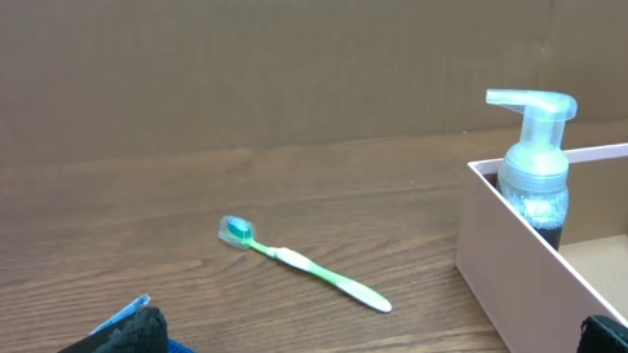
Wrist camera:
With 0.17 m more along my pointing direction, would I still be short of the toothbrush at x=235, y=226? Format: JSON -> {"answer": true}
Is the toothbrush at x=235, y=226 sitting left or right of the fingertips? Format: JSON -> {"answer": "left"}
